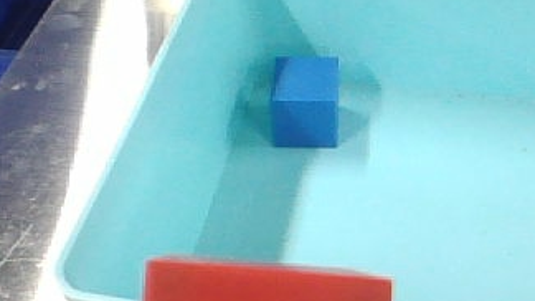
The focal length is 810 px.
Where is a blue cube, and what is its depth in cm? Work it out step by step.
Position in the image: (306, 81)
Opposite edges: (304, 57), (304, 146)
Apparent size = 146 - 57 = 89 px
Real size ≈ 4.8 cm
Distance = focal length · real size / apparent size = 810 · 4.8 / 89 = 43.7 cm
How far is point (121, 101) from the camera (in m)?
0.487
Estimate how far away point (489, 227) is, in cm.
39.4
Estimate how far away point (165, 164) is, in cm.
35.6
